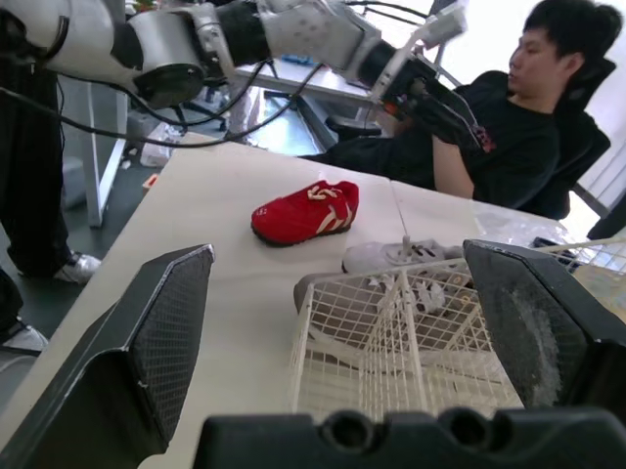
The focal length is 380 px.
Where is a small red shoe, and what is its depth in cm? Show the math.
Position in the image: (323, 209)
Edge pixels: (251, 227), (358, 199)
Span in the image = √((358 − 251)² + (227 − 199)²) = 111 px
Physical span ≈ 15.5 cm
Depth = focal length × physical span ÷ span in the image = 380 × 15.5 ÷ 111 = 53.1 cm
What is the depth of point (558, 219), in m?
0.955
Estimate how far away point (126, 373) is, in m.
0.061
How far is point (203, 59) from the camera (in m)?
0.339
